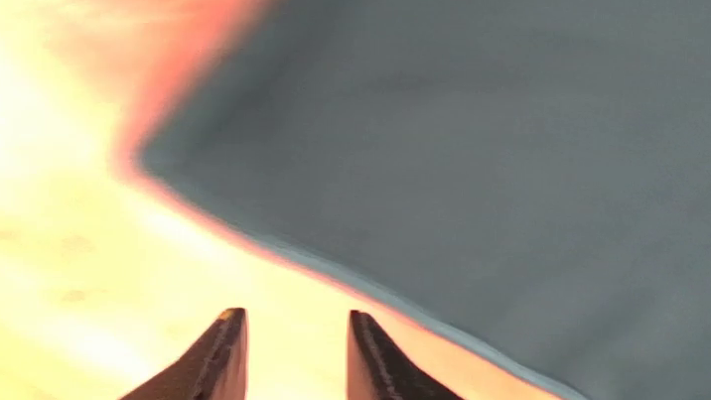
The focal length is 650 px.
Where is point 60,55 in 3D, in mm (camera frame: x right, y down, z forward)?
(-73, -36, 155)

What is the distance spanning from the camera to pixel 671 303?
0.283m

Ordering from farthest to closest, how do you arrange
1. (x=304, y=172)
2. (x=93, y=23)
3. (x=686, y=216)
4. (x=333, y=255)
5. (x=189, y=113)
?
(x=686, y=216)
(x=333, y=255)
(x=304, y=172)
(x=189, y=113)
(x=93, y=23)

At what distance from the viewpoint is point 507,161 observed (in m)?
0.212

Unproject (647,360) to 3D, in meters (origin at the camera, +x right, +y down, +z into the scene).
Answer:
(0.135, 0.075, 0.307)

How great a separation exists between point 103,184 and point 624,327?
22.4 cm

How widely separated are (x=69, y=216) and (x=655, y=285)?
228 mm

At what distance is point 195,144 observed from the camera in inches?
7.04

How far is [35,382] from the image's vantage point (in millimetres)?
218

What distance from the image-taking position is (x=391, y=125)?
192 millimetres

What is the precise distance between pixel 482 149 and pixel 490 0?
4.7cm

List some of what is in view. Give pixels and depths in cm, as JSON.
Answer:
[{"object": "napkin", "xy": [611, 133], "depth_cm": 21.6}]

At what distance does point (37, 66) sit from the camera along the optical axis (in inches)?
6.09

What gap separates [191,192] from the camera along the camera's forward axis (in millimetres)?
188

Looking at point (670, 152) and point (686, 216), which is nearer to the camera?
point (670, 152)

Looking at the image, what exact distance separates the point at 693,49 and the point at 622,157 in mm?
39

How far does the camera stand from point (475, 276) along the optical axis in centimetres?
24.2

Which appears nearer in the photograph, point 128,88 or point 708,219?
point 128,88
